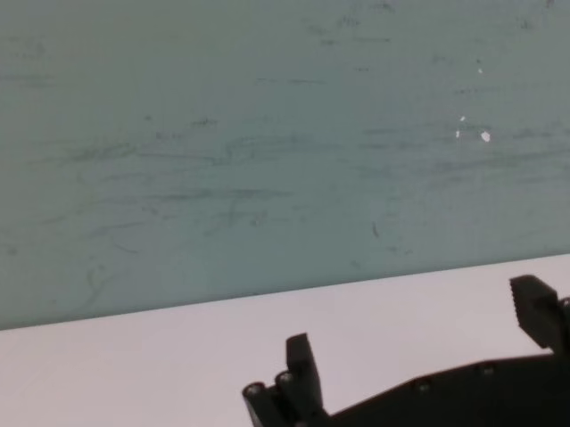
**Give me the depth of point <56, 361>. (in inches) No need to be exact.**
Somewhere near 16 inches.

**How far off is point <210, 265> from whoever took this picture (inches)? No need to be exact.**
Depth: 19 inches.

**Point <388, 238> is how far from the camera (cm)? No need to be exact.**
Maybe 50 centimetres.

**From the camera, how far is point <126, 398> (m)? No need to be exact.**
0.36 metres or so.

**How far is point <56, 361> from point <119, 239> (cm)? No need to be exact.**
Straight line: 11 centimetres.

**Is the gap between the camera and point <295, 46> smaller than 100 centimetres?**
Yes.

